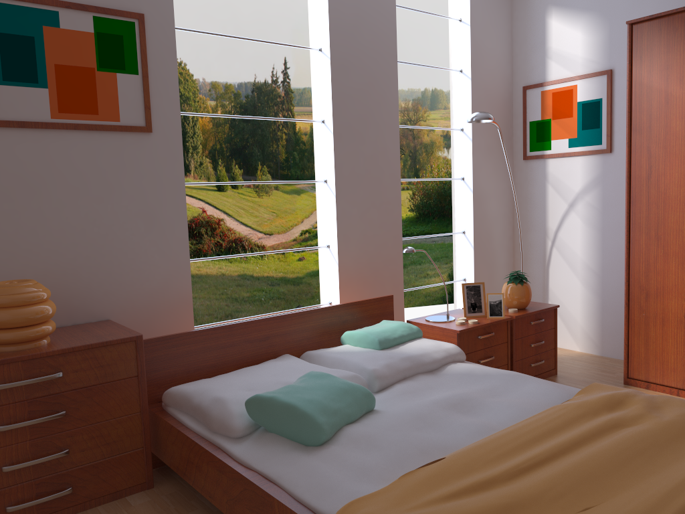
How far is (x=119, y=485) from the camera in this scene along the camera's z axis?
2274 millimetres

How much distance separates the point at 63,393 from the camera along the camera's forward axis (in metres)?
2.13

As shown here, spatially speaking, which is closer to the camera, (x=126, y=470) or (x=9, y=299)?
(x=9, y=299)

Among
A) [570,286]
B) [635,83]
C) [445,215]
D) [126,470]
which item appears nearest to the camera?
[126,470]

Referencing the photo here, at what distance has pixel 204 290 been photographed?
514 centimetres

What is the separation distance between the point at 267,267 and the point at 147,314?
274 cm

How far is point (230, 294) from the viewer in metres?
5.28

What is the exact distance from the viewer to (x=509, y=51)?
13.9ft

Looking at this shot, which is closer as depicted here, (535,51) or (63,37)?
(63,37)

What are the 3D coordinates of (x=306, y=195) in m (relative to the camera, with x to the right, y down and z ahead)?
(-0.34, -0.57, 5.56)

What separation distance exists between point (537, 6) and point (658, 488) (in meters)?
3.48

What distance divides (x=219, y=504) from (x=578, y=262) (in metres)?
2.97

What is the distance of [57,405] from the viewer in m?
2.12

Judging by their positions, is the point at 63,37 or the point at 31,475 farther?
the point at 63,37

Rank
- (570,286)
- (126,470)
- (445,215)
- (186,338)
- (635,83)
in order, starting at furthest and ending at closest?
(445,215), (570,286), (635,83), (186,338), (126,470)

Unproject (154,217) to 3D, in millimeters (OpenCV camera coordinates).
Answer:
(-861, -179, 2711)

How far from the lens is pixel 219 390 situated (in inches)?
89.9

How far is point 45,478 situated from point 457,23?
3583mm

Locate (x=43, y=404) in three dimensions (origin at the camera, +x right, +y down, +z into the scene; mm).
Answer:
(-1053, 520, 2091)

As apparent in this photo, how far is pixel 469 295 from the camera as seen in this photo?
10.8ft

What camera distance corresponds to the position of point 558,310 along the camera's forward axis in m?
4.17

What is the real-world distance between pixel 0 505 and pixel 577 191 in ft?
11.8

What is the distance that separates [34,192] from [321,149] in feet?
5.10
